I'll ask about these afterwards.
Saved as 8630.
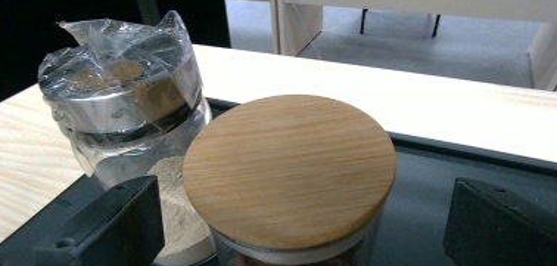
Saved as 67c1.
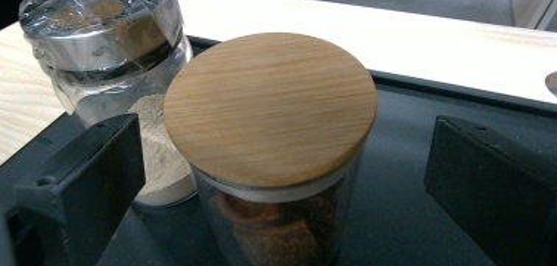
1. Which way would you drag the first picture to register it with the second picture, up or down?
up
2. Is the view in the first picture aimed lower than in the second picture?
no
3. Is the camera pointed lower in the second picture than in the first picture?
yes
